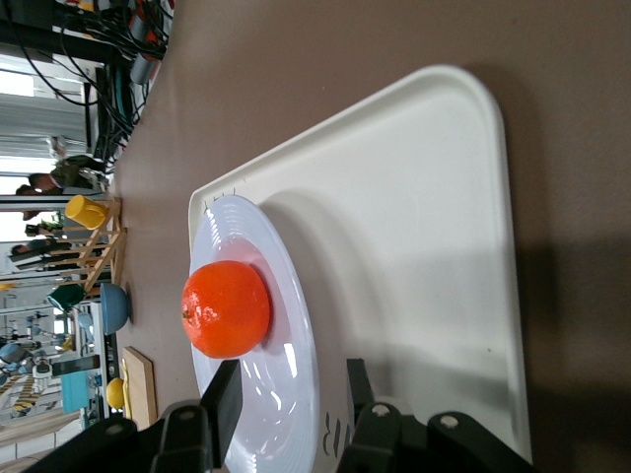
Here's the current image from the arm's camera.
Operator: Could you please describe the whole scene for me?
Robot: The photo is turned on its side and shows a brown surface with a cream rectangular tray, and a pale round plate holding an orange fruit. Black gripper fingers reach in at the bottom edge of the picture. In the background there are cables, a wooden rack with colourful cups, a blue bowl, and some people in a bright room.
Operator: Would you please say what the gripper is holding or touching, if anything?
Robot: The gripper's black fingers are on either side of the round plate's rim, but it isn't clear whether they are touching it.
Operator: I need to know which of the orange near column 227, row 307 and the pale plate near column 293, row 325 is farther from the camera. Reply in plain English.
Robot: In this photo, of the orange near column 227, row 307 and the pale plate near column 293, row 325, the more distant one is the orange.
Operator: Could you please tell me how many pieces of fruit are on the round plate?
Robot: Just one.
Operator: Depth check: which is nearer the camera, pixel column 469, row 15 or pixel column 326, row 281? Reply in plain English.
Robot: Of pixel column 469, row 15 and pixel column 326, row 281, nearest the camera position is pixel column 469, row 15.
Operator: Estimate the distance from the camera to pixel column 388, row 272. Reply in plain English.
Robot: From the lens, pixel column 388, row 272 is about 7.7 inches away.
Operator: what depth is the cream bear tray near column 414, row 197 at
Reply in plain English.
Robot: The picture puts the cream bear tray near column 414, row 197 at a depth of 7.1 inches.
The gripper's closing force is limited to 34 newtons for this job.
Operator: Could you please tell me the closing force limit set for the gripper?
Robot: 34 newtons.
